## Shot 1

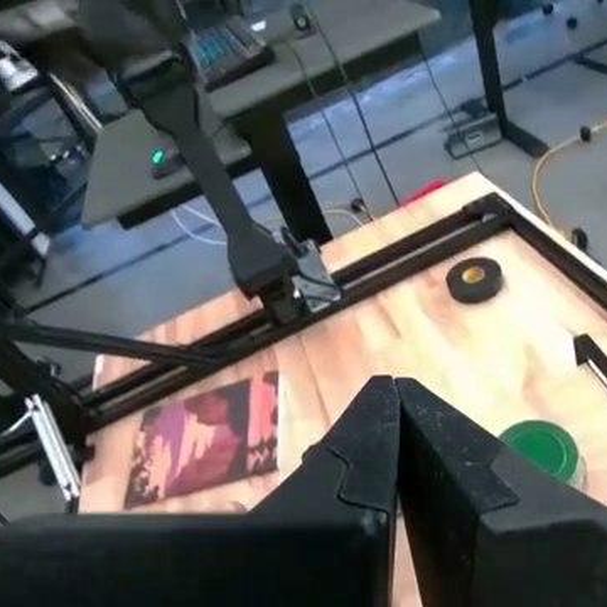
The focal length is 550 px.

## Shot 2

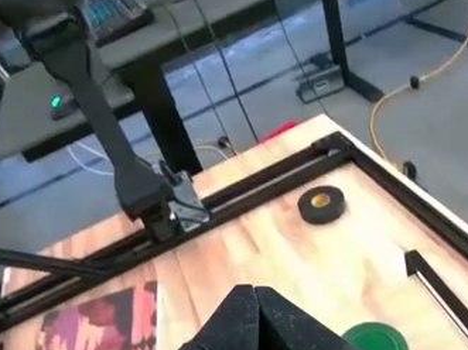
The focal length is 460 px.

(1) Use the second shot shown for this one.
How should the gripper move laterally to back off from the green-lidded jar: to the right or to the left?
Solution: left
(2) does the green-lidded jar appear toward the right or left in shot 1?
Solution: right
